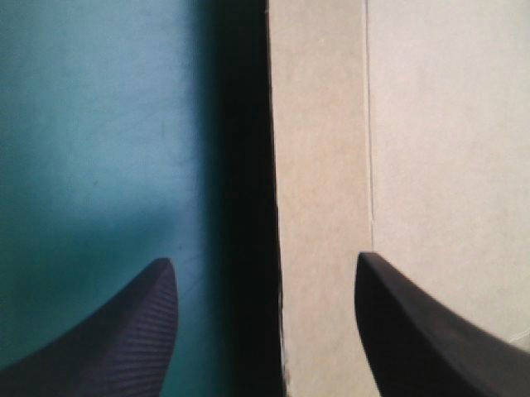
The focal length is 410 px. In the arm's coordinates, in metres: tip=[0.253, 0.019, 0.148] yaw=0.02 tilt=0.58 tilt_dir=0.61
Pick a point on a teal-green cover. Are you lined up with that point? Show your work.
Teal-green cover: pixel (84, 124)
Where the gripper would land: (180, 239)
Offset right in the picture ≈ -0.039 m
Offset up in the picture ≈ 0.053 m
Picture right, in the arm's axes = (cos(yaw), sin(yaw)) = (cos(0.02), sin(0.02)) = (1.000, 0.020)
Picture up, in the arm's axes = (-sin(yaw), cos(yaw)) = (-0.020, 1.000)
Move = offset right × picture right + offset up × picture up = -0.039 × (1.000, 0.020) + 0.053 × (-0.020, 1.000) = (-0.040, 0.052) m
New position = tip + move = (0.253, 0.019) + (-0.040, 0.052) = (0.213, 0.071) m
Distance to move = √((-0.040)² + 0.052²) = 0.066 m
Lined up (within 0.02 m)? 0.066 ≥ 0.02, so no
